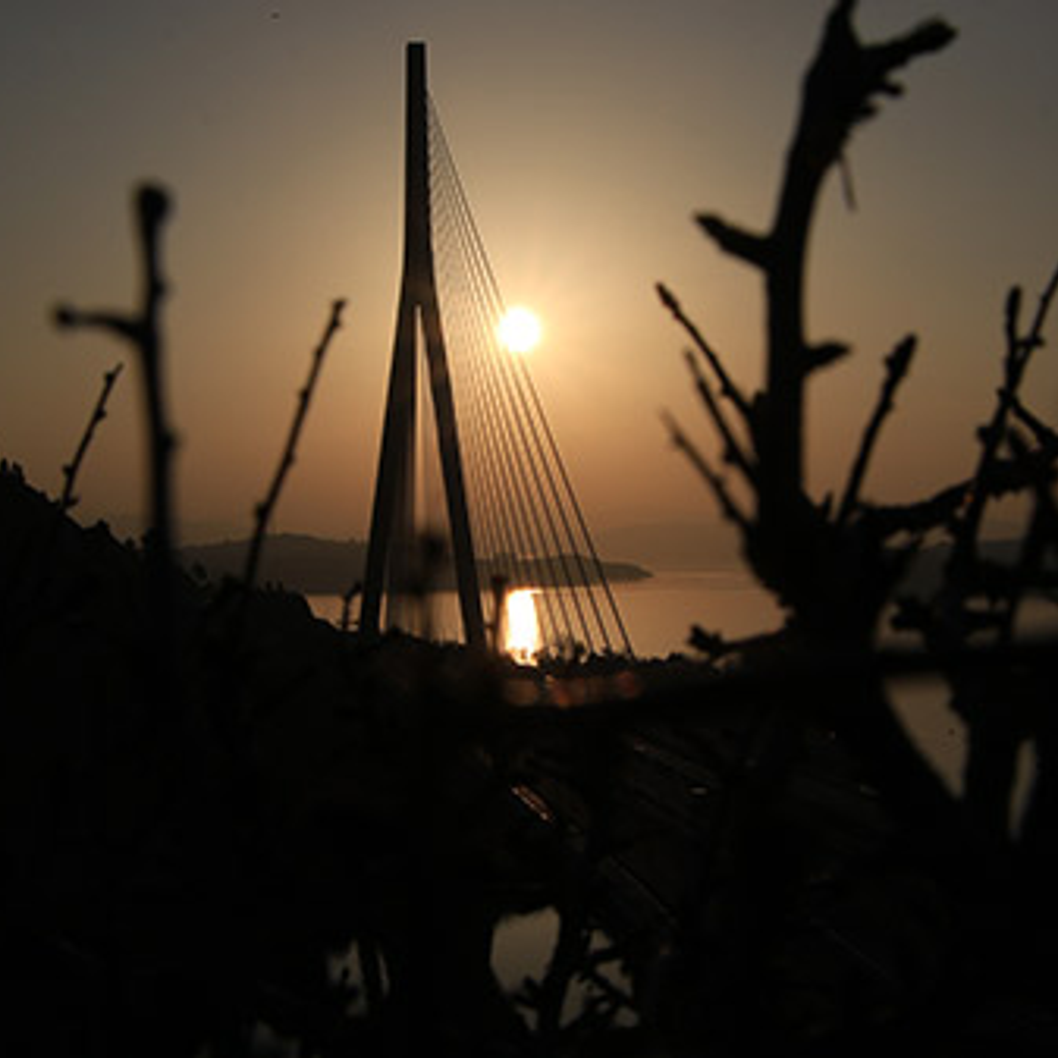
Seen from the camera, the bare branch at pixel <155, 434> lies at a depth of 47 cm.
